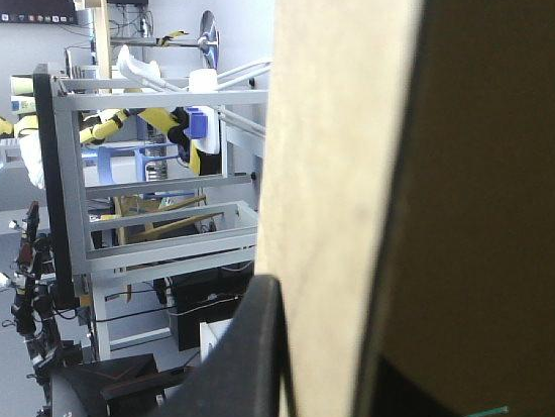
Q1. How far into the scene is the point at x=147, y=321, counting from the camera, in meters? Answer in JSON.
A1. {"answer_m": 3.217}

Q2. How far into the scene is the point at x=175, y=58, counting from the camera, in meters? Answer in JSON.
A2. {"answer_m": 4.355}

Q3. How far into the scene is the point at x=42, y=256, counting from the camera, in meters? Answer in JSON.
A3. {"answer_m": 2.869}

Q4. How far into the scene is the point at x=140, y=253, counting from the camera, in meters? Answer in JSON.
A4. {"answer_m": 2.443}

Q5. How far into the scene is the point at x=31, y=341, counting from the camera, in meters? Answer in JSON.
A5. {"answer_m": 2.939}

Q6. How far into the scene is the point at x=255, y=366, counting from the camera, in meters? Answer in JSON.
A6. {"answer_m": 0.080}

